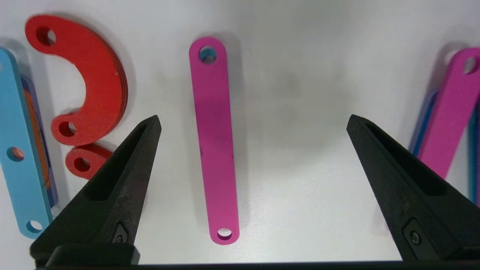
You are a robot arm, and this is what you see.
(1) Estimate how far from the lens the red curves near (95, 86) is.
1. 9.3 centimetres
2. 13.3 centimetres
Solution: 2.
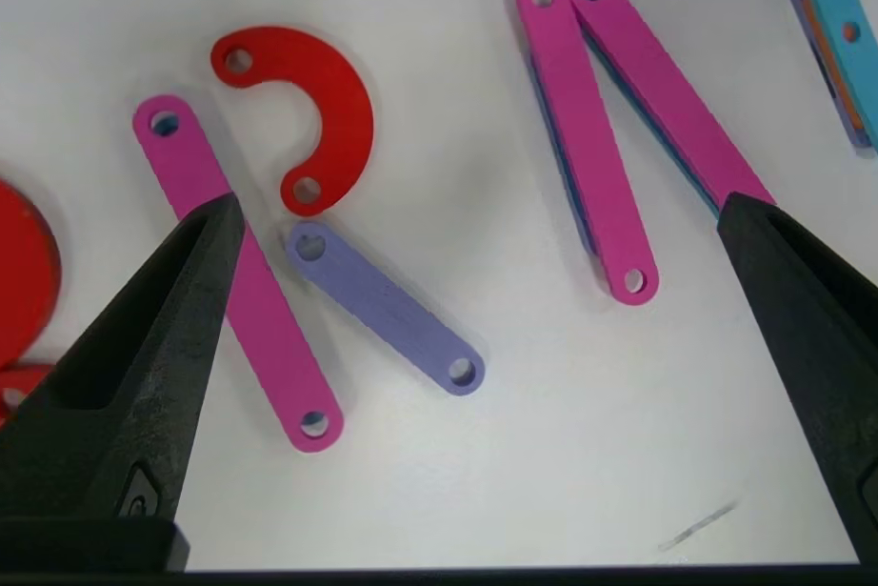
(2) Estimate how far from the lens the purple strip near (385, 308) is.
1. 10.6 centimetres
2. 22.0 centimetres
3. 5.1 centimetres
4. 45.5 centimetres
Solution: 2.
